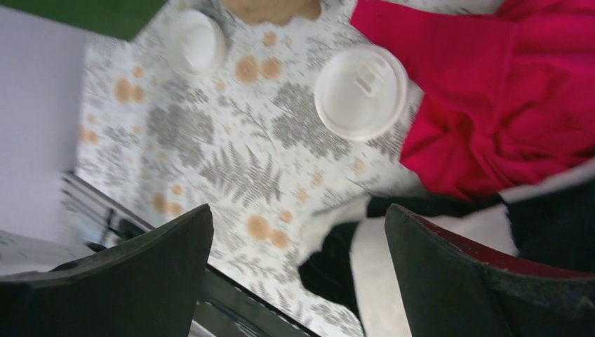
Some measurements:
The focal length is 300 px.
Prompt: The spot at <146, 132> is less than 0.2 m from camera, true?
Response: No

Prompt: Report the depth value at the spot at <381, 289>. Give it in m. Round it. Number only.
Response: 0.27

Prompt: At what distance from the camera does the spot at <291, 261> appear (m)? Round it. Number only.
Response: 0.46

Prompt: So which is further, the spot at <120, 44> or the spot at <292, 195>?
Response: spot at <120, 44>

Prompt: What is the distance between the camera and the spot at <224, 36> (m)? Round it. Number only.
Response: 0.45

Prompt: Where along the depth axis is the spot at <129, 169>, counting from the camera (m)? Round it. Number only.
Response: 0.59

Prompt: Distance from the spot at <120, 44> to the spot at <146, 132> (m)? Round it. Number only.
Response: 0.17

